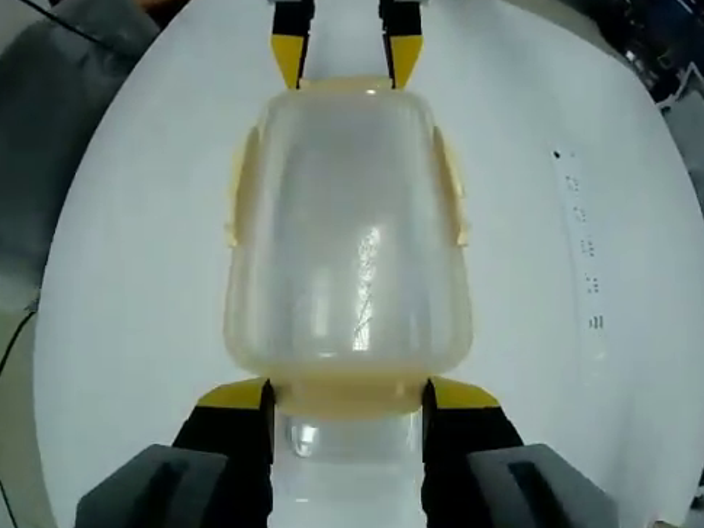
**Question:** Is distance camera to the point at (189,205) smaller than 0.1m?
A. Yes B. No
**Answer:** B. No

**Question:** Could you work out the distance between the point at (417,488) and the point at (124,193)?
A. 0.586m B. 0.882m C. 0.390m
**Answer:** C. 0.390m

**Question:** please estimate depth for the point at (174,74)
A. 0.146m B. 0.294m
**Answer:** B. 0.294m

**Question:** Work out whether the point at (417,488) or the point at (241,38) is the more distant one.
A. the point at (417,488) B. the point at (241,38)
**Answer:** B. the point at (241,38)

